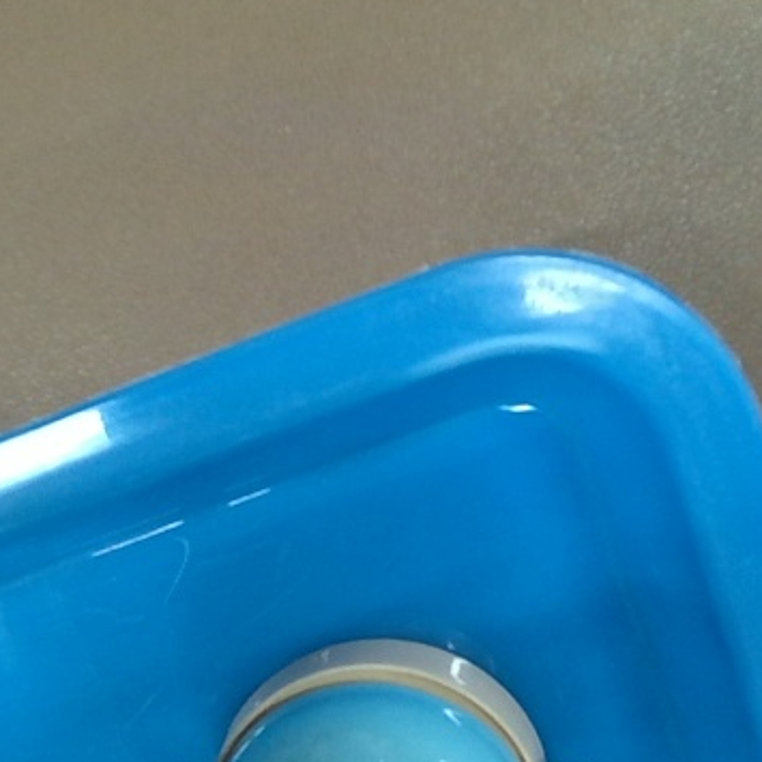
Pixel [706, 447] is 1.3 in above the tabletop.
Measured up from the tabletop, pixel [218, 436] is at 1.3 in.
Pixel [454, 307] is 1.4 in above the tabletop.
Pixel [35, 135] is 0.0 in above the tabletop.
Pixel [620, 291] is 1.4 in above the tabletop.
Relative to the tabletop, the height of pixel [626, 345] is 1.4 in.
